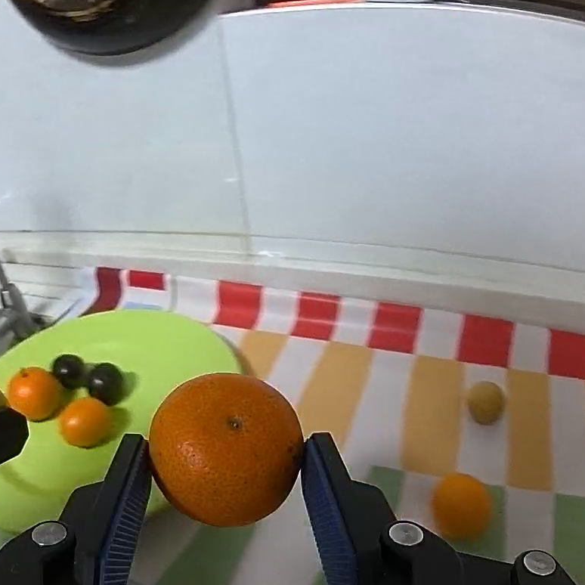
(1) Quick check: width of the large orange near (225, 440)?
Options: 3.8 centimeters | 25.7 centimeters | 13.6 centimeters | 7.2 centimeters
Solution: 3.8 centimeters
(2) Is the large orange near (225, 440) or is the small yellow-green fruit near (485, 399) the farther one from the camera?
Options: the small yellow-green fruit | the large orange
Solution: the small yellow-green fruit
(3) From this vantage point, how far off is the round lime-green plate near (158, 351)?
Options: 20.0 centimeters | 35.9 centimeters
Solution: 35.9 centimeters
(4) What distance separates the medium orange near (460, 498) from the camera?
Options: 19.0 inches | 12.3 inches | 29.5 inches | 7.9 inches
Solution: 7.9 inches
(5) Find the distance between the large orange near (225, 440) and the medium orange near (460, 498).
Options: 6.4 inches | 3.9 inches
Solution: 6.4 inches
